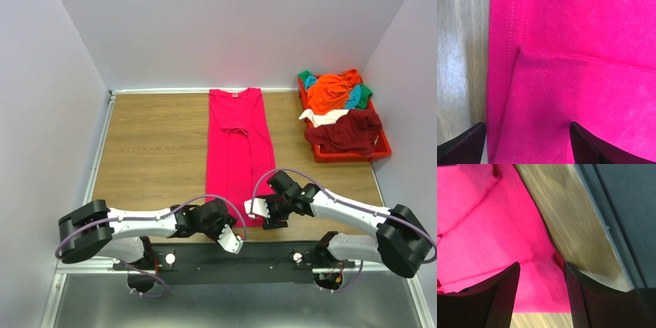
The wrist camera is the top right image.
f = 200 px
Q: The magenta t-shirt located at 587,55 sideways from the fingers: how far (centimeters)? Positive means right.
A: +4.5
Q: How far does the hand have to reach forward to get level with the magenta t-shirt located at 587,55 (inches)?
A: 1.3
